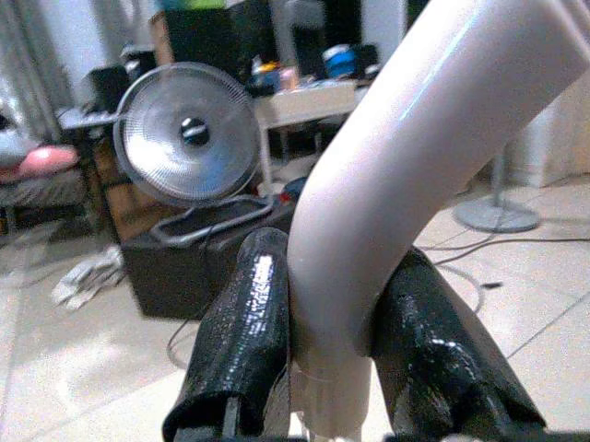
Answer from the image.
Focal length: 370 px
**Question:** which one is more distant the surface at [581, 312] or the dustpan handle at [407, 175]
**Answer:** the surface at [581, 312]

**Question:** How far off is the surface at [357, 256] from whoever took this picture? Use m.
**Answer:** 0.065 m

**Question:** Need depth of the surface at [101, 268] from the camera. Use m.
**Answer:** 1.399 m

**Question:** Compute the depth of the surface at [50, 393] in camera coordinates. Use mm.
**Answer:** 985 mm

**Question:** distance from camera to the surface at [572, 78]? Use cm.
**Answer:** 6.1 cm

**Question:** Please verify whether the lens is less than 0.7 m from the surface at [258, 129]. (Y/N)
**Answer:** N

